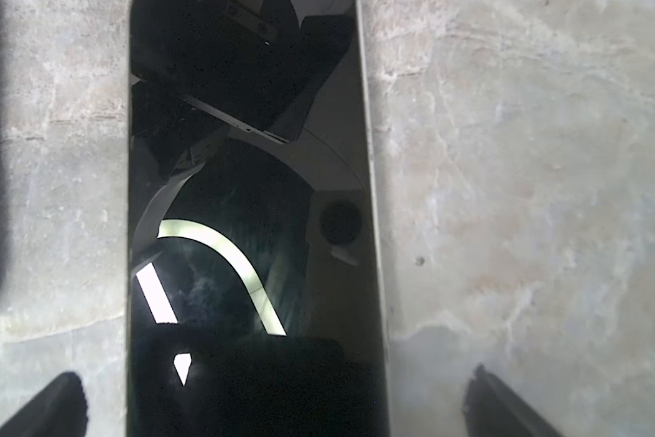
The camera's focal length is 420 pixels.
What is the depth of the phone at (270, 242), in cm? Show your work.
Real size ≈ 7.2 cm
Edges: (128, 245), (376, 241)
Size in the image = √((376 - 128)² + (245 - 241)²) = 248 px
Depth = focal length · real size / size in the image = 420 · 7.2 / 248 = 12.2 cm
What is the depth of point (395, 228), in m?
0.118
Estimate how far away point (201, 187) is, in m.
0.124
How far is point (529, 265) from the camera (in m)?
0.112
